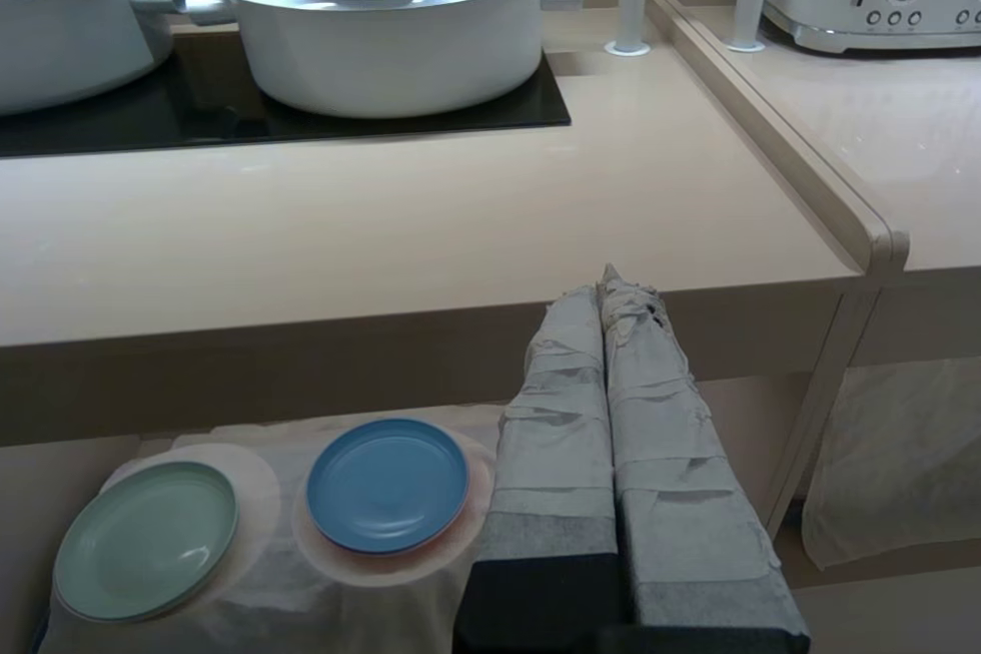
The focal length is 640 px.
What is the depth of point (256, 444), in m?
0.84
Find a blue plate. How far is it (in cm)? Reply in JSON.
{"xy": [386, 491], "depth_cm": 77.3}
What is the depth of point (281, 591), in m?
0.69
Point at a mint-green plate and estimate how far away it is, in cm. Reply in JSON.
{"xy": [150, 533], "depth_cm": 73.0}
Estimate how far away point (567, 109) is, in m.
0.63
